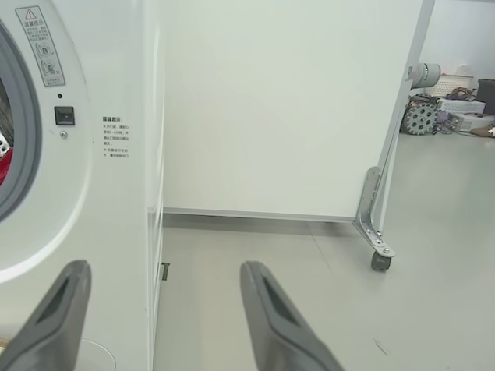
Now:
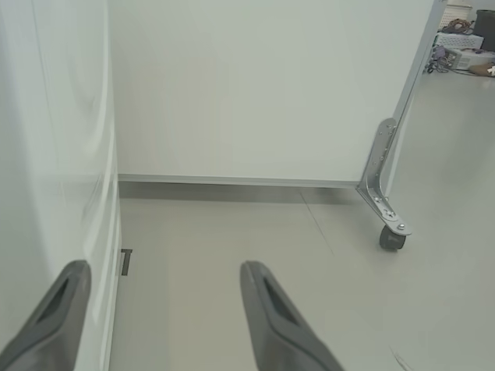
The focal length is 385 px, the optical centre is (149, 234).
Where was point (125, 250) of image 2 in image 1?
[165, 263]
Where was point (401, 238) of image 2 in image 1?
[387, 259]
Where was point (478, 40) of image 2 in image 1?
[480, 105]
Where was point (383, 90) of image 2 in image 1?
[369, 145]
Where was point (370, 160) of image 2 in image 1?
[362, 199]
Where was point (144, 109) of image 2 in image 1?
[182, 157]
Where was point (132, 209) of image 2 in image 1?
[173, 235]
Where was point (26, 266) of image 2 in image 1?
[134, 224]
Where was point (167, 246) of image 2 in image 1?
[198, 262]
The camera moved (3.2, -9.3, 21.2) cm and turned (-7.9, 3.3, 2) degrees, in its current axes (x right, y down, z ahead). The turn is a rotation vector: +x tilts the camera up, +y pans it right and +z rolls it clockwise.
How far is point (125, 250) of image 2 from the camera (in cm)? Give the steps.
In image 1: (165, 263)
Lens distortion: small
Corrected for the turn = (165, 263) rotated by (7.9, -3.3, -2) degrees = (143, 210)
Disparity in y = 210 - 250 = -40 px
Pixels from centre = 210 - 234 = -24 px
Depth = (focal length * move down - pixels from centre * move ahead) / disparity = (385 * (-9.3) - (-24) * 21.2) / (-40) = (-3580.5 - (-508.8)) / (-40) = -3071.7 / (-40) = 76.8 cm
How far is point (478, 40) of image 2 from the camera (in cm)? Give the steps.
In image 1: (480, 105)
Lens distortion: too large to triangulate
Depth by eye: about 216.4 cm
